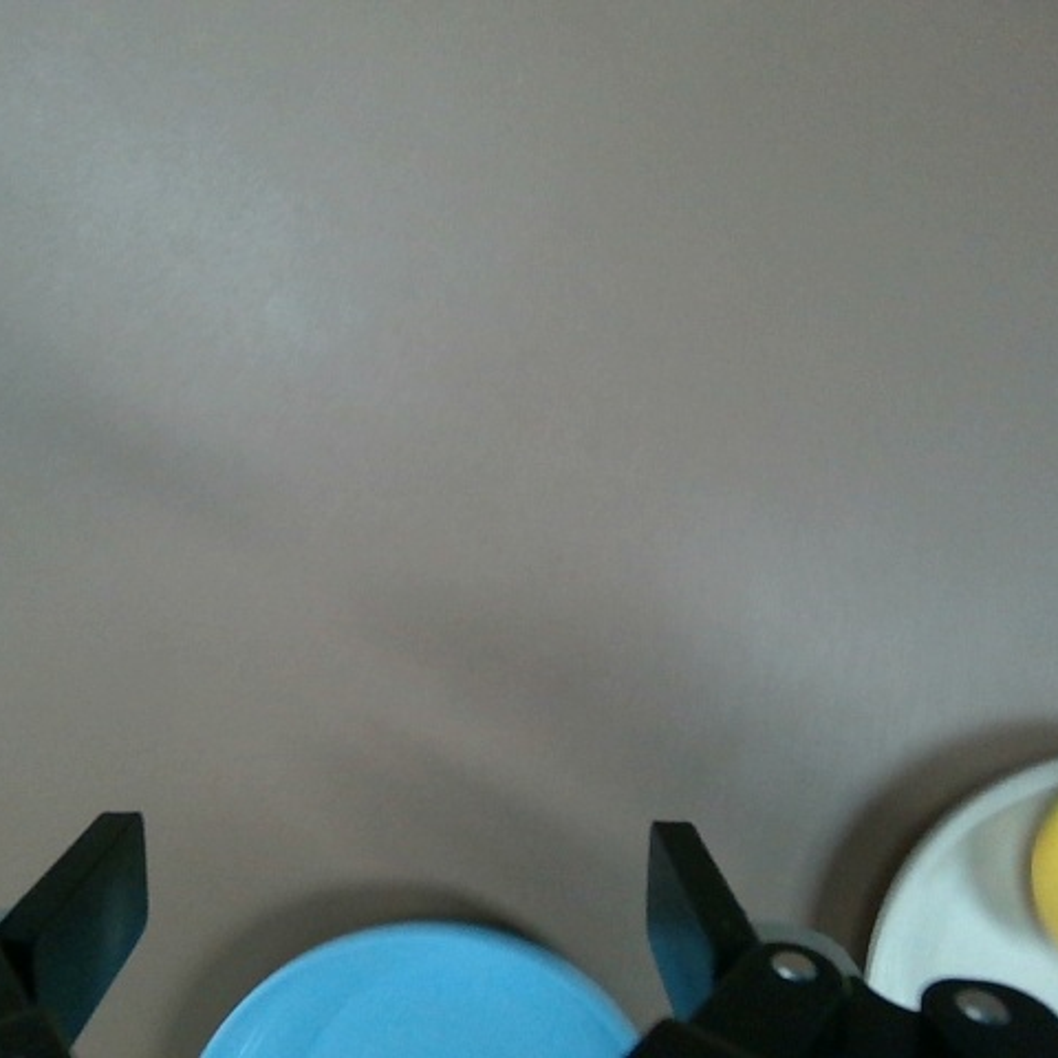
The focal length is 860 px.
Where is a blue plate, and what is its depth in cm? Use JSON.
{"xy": [424, 990], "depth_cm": 35.8}
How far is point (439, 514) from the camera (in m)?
0.35
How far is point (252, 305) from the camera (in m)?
0.34
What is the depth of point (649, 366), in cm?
34.3
